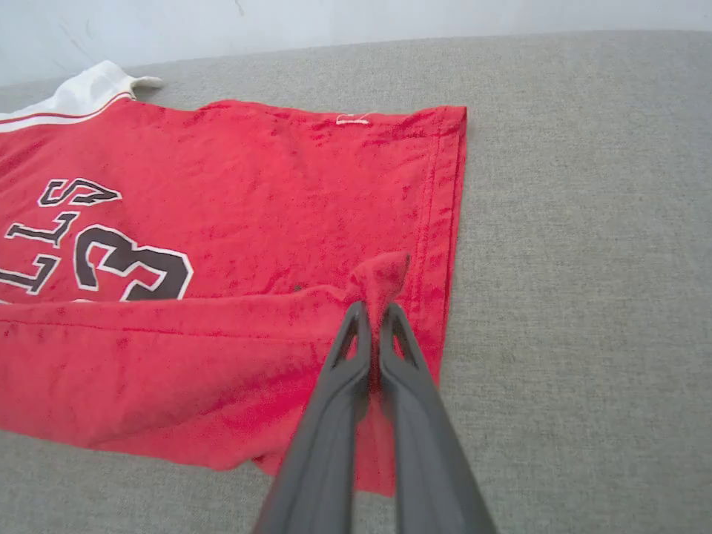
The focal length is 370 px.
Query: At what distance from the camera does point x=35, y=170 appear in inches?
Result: 11.5in
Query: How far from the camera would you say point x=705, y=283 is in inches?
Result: 6.9in
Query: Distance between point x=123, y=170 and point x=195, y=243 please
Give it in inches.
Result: 4.1in
